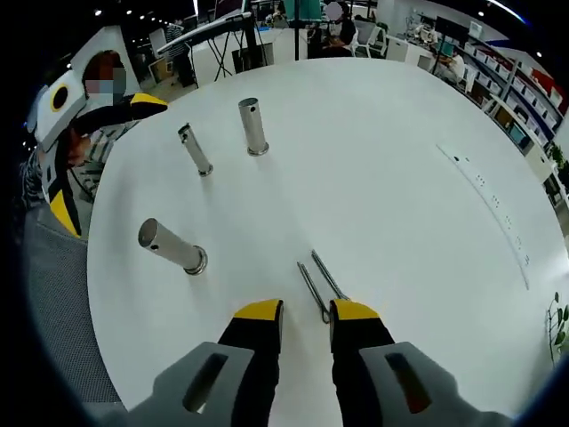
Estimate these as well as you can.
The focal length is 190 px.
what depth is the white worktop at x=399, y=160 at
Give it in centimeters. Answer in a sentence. The camera is separated from the white worktop at x=399, y=160 by 19.5 cm.
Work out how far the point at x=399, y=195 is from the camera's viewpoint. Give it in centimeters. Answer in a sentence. The point at x=399, y=195 lies at roughly 17.2 cm from the camera.
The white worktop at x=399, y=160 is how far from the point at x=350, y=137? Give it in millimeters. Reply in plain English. Straight-line distance, the point at x=350, y=137 to the white worktop at x=399, y=160: 67 mm.
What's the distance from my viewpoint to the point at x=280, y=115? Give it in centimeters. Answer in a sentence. Looking through the camera, the point at x=280, y=115 is about 24.3 cm away.
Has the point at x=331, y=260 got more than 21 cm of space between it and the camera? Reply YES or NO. NO
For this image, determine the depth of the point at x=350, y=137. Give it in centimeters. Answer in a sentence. The distance between the lens and the point at x=350, y=137 is 21.5 cm.
